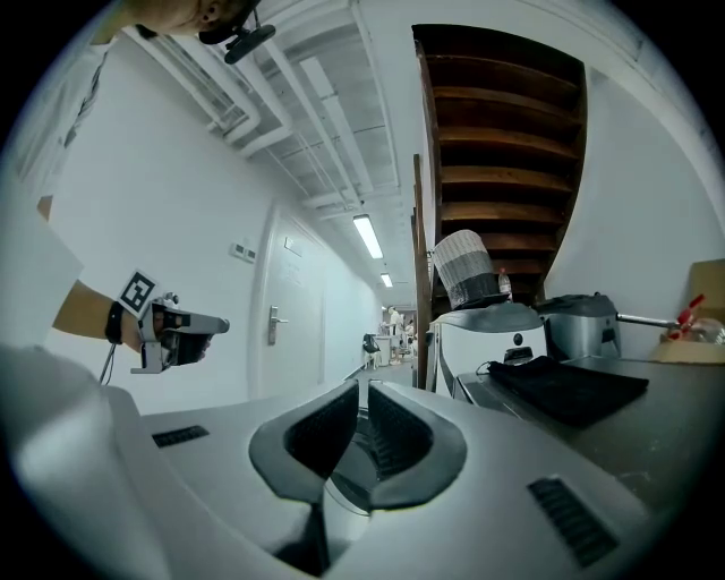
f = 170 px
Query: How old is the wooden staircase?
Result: Can't tell from the photo.
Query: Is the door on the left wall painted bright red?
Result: No, the door is white.
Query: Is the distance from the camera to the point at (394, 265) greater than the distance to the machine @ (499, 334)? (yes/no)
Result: Yes.
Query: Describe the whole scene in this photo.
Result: A fisheye view looks down a white-walled corridor with pipes and lights along the ceiling. A person on the left has a device strapped to their hand and a black-and-white square marker near the wrist. On the right, a dark wooden staircase rises above some grey and white machines and a table with a black cloth-like item on it.
